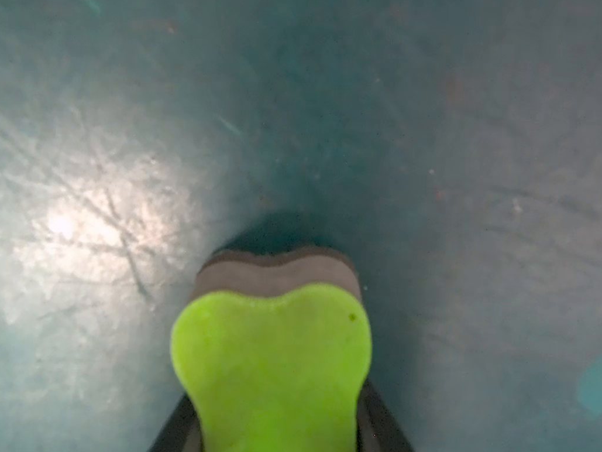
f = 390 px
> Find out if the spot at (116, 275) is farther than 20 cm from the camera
Nope
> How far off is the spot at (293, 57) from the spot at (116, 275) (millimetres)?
Roughly 60 mm
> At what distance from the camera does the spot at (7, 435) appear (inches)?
Roughly 3.9 in
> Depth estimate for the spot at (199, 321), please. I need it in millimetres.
Roughly 71 mm
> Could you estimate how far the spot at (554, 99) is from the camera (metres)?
Roughly 0.085 m
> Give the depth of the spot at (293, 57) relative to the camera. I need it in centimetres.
Roughly 7.7 cm
